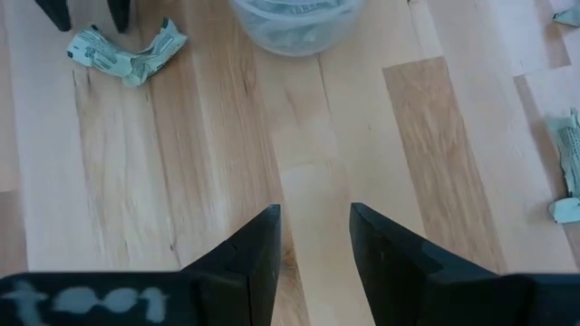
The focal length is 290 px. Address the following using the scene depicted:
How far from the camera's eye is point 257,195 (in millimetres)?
198

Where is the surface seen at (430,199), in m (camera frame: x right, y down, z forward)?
(0.093, 0.022, 0.196)

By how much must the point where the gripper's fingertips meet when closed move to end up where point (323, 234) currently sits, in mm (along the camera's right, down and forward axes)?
(10, 26, 84)

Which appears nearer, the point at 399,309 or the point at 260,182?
the point at 399,309

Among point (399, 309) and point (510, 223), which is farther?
point (510, 223)

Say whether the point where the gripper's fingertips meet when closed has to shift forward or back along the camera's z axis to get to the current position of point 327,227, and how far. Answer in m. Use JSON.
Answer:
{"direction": "forward", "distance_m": 0.085}

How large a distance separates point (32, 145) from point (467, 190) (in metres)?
0.302

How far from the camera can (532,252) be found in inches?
7.51

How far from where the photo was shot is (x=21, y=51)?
21.3cm

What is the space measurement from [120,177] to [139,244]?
48 millimetres

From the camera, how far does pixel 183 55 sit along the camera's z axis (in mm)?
212

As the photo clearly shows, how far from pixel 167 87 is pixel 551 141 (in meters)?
0.272

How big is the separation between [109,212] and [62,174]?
0.144 ft

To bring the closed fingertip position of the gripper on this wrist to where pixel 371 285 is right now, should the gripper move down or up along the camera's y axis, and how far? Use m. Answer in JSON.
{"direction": "down", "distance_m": 0.018}

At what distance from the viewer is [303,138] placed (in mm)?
203

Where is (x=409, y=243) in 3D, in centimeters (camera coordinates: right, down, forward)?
(2.9, 1.9, 7.3)

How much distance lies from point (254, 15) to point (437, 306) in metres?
0.147

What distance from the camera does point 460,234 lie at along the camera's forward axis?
0.633 ft

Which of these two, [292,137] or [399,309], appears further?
[292,137]

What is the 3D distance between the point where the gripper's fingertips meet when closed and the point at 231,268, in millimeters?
54

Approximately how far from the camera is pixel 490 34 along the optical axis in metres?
0.212

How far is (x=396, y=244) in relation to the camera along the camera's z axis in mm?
73

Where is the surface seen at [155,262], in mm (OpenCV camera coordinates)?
(-90, 63, 192)

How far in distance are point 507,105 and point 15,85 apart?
35.1 cm

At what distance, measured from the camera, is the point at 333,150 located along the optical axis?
7.93 inches
